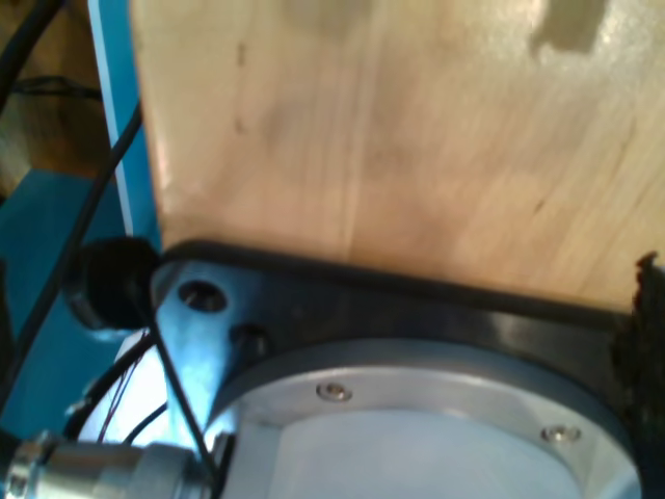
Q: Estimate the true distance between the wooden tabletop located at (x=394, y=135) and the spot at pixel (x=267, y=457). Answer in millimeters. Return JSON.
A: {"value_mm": 86}
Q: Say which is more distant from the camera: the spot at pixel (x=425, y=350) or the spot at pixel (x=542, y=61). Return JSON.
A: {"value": "spot at pixel (x=425, y=350)"}
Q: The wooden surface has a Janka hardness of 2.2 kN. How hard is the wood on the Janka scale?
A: 2.2 kN
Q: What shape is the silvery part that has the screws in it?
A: Its visible edge is curved like an arch.
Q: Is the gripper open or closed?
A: Can't tell from this view.
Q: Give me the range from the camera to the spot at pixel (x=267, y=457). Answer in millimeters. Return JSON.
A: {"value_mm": 152}
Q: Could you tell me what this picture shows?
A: It's a close, slightly blurry view of a pale wooden surface with a black plate and a curved silvery metal part mounted at its edge, and black cables and blue surfaces to the left.
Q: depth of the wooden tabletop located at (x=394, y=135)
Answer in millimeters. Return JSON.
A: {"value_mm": 109}
